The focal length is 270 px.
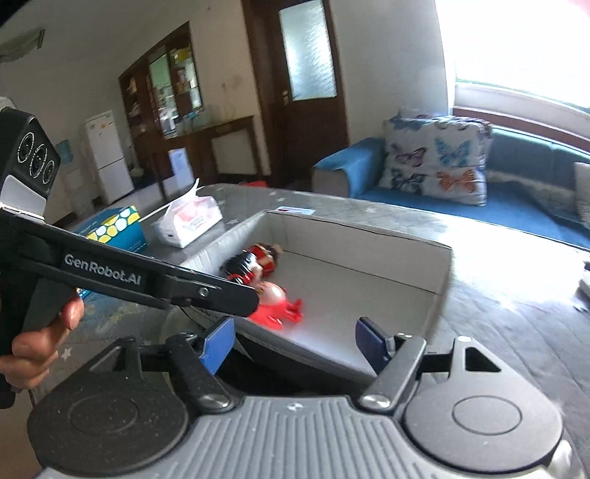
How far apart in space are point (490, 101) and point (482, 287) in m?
2.216

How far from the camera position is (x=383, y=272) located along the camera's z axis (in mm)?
344

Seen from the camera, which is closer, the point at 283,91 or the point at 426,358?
the point at 426,358

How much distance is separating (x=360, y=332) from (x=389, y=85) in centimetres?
196.1

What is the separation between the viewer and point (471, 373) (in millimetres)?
61

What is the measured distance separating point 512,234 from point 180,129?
9.016 feet

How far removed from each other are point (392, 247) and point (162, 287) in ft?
0.905

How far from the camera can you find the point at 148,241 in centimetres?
56.6

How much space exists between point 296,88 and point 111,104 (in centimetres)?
331.1

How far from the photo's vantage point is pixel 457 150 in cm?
120.3

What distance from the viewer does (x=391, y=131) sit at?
142.7cm

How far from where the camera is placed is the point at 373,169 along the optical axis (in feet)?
4.717

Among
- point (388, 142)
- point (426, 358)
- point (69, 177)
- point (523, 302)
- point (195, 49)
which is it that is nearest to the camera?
point (426, 358)

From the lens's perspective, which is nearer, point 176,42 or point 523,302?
point 523,302

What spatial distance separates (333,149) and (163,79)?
2942 mm

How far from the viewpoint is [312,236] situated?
38.9 cm

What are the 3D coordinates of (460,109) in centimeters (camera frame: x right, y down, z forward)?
(122.1, -107.8, 153.1)

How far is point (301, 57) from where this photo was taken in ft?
6.677

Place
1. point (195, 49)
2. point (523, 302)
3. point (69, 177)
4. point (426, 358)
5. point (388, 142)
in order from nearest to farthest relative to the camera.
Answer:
point (426, 358)
point (523, 302)
point (388, 142)
point (195, 49)
point (69, 177)

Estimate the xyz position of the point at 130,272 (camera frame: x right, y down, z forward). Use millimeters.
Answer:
(-67, 7, 98)

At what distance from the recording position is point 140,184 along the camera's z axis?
3824 millimetres

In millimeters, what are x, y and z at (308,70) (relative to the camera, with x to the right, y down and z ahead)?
(129, -1693, 2086)

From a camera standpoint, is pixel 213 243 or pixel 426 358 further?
pixel 213 243
